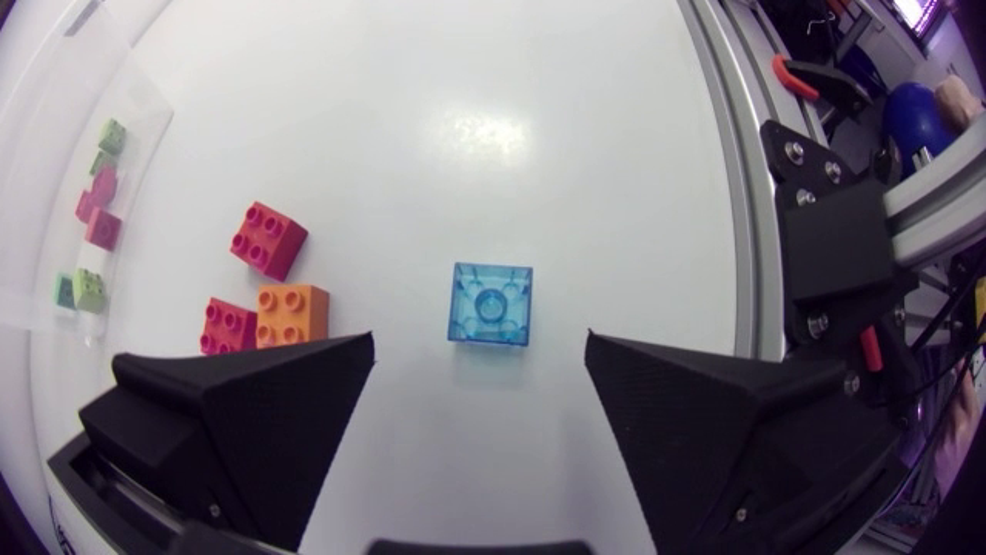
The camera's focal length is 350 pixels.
Sweeping the gripper from the image's right edge toward its left edge, which object does it meet first, the orange brick at (293, 306) or the translucent blue brick at (490, 287)?
A. the translucent blue brick
B. the orange brick
Answer: A.
The arm nudges the orange brick at (293, 306) directly toward the translucent blue brick at (490, 287). In which image direction does the orange brick at (293, 306) move, left or right?
A. left
B. right
Answer: B.
